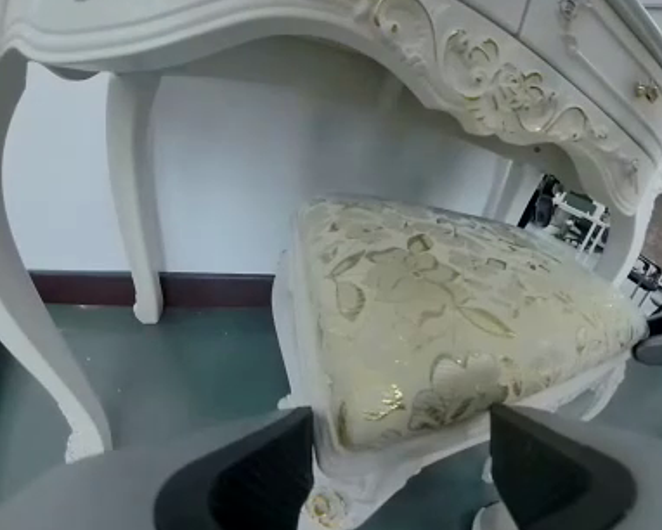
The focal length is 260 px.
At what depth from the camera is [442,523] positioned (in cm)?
29.1

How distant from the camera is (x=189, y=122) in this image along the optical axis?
0.476 meters

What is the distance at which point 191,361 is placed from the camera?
56.1cm

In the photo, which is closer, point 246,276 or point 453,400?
point 453,400

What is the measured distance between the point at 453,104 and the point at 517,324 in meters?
0.175

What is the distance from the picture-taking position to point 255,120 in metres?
0.497

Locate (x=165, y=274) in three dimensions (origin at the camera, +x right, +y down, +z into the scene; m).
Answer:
(-0.413, 0.019, 0.638)

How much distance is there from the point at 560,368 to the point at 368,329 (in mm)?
92

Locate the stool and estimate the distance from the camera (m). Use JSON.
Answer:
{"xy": [444, 307], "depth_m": 0.100}

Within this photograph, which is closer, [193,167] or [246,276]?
[193,167]

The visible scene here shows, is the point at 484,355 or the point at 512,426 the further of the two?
the point at 484,355

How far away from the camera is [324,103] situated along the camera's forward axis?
1.623 feet

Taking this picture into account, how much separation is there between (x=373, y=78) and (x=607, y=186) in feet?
1.519

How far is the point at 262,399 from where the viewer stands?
0.514 metres

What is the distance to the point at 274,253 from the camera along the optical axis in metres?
0.670

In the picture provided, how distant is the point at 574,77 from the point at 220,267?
740 mm

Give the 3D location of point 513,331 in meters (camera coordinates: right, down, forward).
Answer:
(0.077, 0.029, 0.091)

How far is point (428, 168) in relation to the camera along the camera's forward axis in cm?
60.5
